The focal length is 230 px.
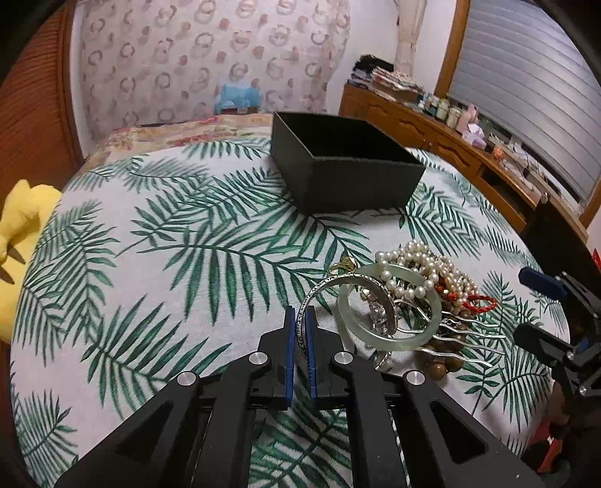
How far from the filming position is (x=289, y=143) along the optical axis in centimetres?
19.3

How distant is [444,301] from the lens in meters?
0.136

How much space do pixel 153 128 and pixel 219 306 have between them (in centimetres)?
135.0

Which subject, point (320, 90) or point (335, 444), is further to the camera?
point (320, 90)

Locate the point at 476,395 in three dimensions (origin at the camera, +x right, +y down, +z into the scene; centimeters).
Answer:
(13.2, 10.5, 11.1)

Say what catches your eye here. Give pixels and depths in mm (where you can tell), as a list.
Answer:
- silver bangle (340, 285)
- table (169, 263): 148 mm
- black box (349, 173): 176 mm
- pale green jade bangle (391, 304)

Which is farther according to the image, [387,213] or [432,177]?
[432,177]

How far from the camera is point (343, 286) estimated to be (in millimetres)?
154

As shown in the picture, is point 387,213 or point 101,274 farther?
point 387,213

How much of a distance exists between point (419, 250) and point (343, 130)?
0.186 m

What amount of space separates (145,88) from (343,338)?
2151mm

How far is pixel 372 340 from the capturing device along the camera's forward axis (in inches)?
4.80

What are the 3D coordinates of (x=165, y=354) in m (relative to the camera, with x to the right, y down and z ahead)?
(-0.078, 0.057, 0.108)

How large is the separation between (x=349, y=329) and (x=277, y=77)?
6.961ft

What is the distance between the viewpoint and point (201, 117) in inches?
62.67

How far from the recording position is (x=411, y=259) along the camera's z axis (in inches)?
6.94

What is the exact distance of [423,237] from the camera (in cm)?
21.4

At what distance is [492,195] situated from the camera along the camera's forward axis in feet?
2.816
